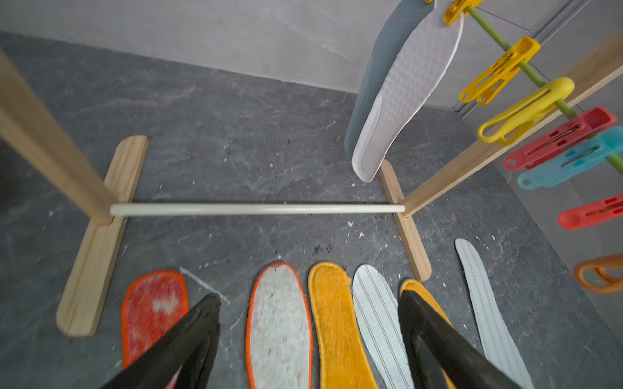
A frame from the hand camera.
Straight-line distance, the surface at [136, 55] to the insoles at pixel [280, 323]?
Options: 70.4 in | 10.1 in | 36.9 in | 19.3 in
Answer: 19.3 in
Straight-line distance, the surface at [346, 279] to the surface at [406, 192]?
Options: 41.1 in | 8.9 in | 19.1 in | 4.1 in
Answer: 8.9 in
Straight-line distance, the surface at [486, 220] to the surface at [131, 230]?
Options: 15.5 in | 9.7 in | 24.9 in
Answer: 24.9 in
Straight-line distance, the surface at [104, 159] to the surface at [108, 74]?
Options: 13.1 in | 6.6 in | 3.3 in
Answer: 6.6 in
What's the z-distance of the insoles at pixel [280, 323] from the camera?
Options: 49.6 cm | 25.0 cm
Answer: 25.0 cm
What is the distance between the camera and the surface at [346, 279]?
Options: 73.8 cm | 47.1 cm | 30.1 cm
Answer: 30.1 cm
